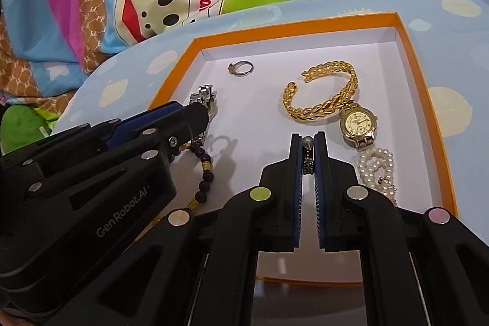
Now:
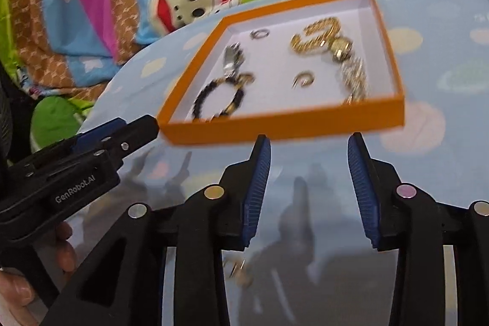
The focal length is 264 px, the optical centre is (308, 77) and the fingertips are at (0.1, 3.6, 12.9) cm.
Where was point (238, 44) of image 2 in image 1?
[210, 86]
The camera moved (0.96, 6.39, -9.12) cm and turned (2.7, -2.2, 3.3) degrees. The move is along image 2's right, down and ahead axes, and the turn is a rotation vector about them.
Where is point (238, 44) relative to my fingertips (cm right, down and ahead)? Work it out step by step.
Same point in image 1: (210, 86)
Lens distortion: small
Corrected for the turn = (210, 86) rotated by (-2.7, 2.2, -3.3) degrees = (222, 104)
Disparity in y = 104 - 44 = 60 px
Pixels from centre = 104 - 77 = 27 px
Depth = (focal length * move down - pixels from centre * move ahead) / disparity = (264 * 6.39 - 27 * (-9.12)) / 60 = (1686.96 - (-246.24)) / 60 = 1933.2 / 60 = 32.2 cm
Right of the camera ≈ -8.9 cm
Down from the camera ≈ -4.2 cm
Offset = (right, down, depth) - fingertips = (-8.9, -4.2, 32.2) - (0.1, 3.6, 12.9) = (-9.0, -7.8, 19.3) cm
Between the fingers? no
